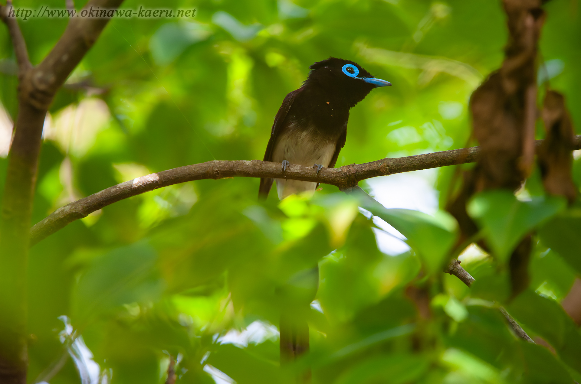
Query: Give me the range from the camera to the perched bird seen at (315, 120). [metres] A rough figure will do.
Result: Approximately 0.37 m.
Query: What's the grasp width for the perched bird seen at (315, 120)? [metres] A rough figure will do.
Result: Approximately 0.04 m.
